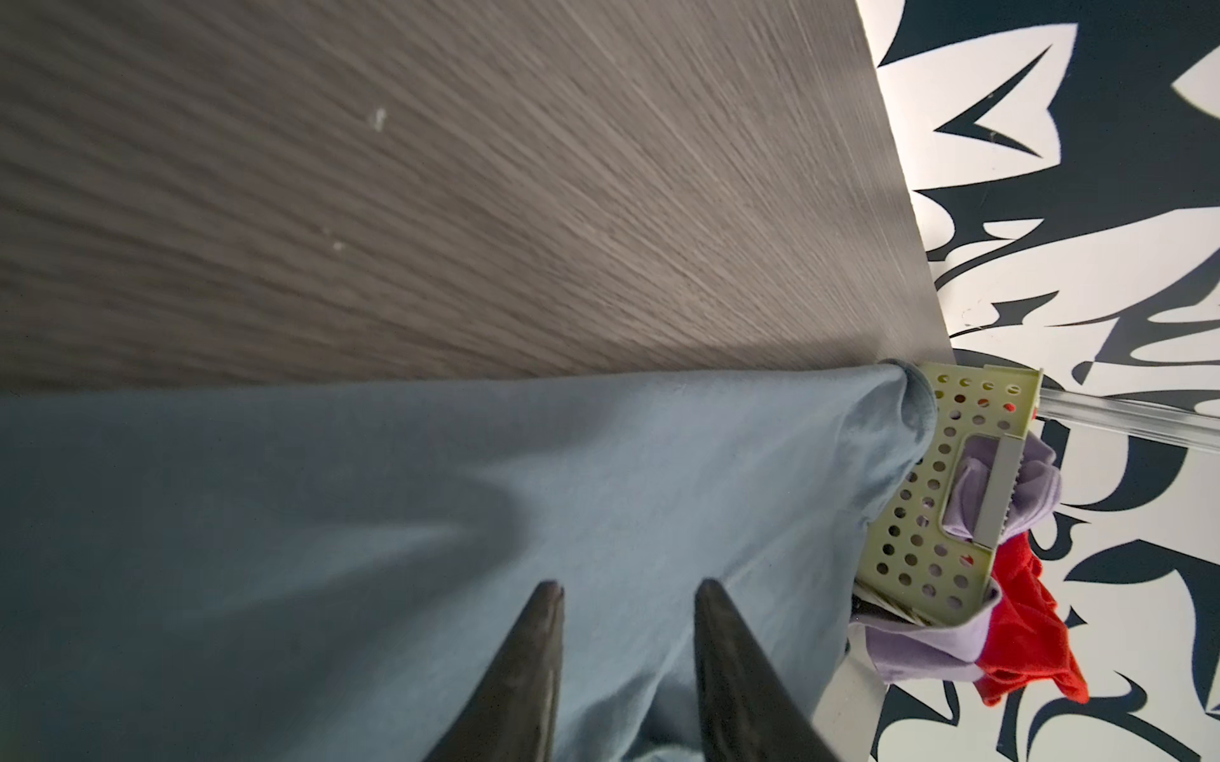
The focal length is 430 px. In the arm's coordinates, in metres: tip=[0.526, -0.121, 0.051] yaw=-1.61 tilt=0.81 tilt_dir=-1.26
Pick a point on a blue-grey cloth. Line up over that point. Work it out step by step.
Blue-grey cloth: at (277, 559)
Where the gripper would land: (545, 554)
Gap right in the picture ≈ -0.052 m
Gap up in the picture ≈ 0.024 m
Picture right, in the arm's axes = (cos(yaw), sin(yaw)) = (cos(-1.61), sin(-1.61)) = (-0.039, -0.999)
Picture up, in the arm's axes = (-sin(yaw), cos(yaw)) = (0.999, -0.039)
Move = gap right × picture right + gap up × picture up = -0.052 × (-0.039, -0.999) + 0.024 × (0.999, -0.039) = (0.026, 0.051) m
New position = tip + move = (0.526, -0.121) + (0.026, 0.051) = (0.552, -0.070) m
Distance to move = √(0.026² + 0.051²) = 0.057 m
Lined up before moving (within 0.02 m)? 0.057 ≥ 0.02, so no
